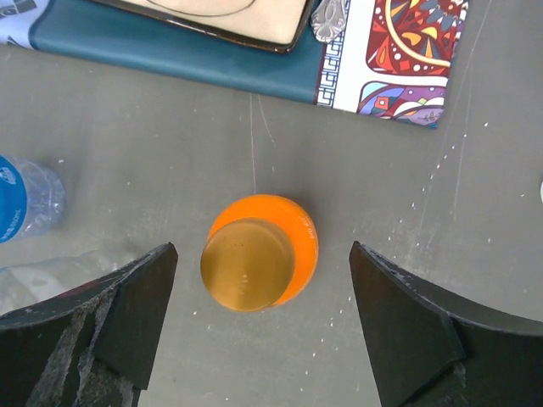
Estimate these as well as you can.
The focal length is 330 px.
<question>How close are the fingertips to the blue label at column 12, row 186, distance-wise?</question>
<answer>roughly 0.188 m</answer>
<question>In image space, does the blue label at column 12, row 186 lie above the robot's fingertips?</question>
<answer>yes</answer>
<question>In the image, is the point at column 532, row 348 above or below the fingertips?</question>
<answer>below</answer>
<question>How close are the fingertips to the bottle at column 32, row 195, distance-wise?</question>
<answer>roughly 0.192 m</answer>
